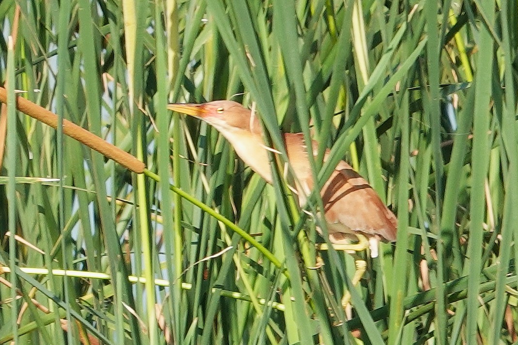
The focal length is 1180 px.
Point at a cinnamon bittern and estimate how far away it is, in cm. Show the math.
Position in the image: (337, 192)
Endpoints: (174, 103), (394, 239)
Size in the image = √((394 - 174)² + (239 - 103)²) = 259 px
True size ≈ 32.0 cm
Distance from the camera = focal length · true size / size in the image = 1180 · 32.0 / 259 = 145.8 cm
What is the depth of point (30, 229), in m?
1.348
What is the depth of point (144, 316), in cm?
114.0
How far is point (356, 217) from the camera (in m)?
1.488
